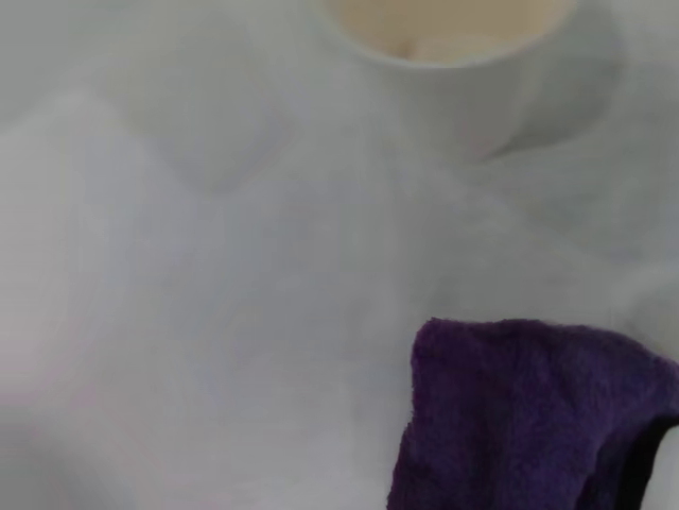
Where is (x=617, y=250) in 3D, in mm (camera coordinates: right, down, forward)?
(130, -3, 310)

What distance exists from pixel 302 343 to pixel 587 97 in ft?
0.629

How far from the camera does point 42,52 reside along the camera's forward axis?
41.4 cm

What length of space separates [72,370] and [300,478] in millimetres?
139

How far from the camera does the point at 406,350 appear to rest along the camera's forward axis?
1.042 ft

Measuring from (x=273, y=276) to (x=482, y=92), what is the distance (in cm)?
14.8

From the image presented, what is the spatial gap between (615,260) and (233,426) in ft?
0.668

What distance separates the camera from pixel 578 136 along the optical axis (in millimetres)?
326

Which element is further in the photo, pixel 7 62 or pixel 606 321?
pixel 7 62

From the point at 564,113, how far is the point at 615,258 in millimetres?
79

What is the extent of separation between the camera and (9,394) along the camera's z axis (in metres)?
0.352

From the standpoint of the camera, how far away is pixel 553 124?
329 millimetres

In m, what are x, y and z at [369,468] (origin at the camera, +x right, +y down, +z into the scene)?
(0.011, 0.101, 0.308)

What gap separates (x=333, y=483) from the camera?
0.308 meters

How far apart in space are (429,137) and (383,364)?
113 millimetres

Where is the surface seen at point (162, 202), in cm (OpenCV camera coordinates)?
(-10.5, -3.1, 36.7)

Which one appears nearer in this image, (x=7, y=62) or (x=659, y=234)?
(x=659, y=234)

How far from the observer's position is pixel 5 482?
33.9cm

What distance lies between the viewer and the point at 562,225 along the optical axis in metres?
0.318

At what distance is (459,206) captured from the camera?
331mm
